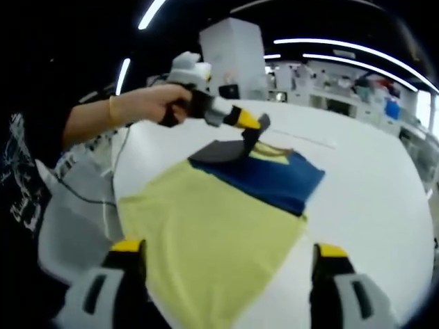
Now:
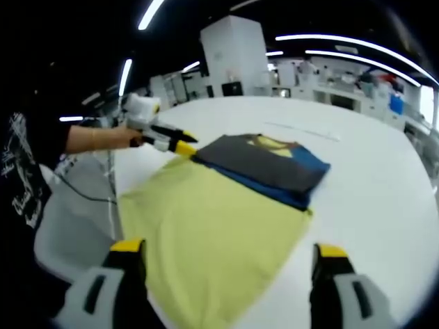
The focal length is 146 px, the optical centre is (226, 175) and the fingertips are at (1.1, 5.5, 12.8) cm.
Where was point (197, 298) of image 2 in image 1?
[201, 298]
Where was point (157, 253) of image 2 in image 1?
[158, 254]
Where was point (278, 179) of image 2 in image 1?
[275, 185]
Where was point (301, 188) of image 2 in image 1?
[297, 194]
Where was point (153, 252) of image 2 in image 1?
[154, 252]
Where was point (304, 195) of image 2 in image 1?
[299, 201]
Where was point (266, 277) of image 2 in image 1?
[264, 279]
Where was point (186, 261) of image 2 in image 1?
[188, 264]
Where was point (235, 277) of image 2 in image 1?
[236, 279]
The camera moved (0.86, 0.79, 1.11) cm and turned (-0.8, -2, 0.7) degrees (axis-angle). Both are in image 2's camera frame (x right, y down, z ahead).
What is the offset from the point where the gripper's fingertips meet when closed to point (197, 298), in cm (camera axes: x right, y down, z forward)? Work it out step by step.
In image 1: (201, 298)
Lens distortion: large, but it has little effect on this depth
Corrected for the turn = (201, 298) rotated by (0.8, 2, -0.7) degrees = (208, 294)
Shift in x = 208 - 197 = 11 px
Pixels from centre = 208 - 226 = -18 px
Depth = (focal length × move right - pixels from centre × move ahead) / shift = (146 × 0.86 - (-18) × 1.11) / 11 = (125.56 - (-19.98)) / 11 = 145.54 / 11 = 13.2 cm
Right of the camera ≈ -3.6 cm
Down from the camera ≈ 15.4 cm
From the fingertips = (right, down, depth) - fingertips = (-3.6, 15.4, 13.2) - (1.1, 5.5, 12.8) = (-4.7, 9.9, 0.4) cm
Between the fingers? no
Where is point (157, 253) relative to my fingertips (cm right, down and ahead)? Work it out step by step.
In image 1: (158, 254)
Lens distortion: too large to triangulate
Depth by eye ≈ 18.2 cm
Right of the camera ≈ -10.5 cm
Down from the camera ≈ 12.0 cm
From the fingertips = (right, down, depth) - fingertips = (-10.5, 12.0, 18.2) - (1.1, 5.5, 12.8) = (-11.6, 6.5, 5.4) cm
Between the fingers? no
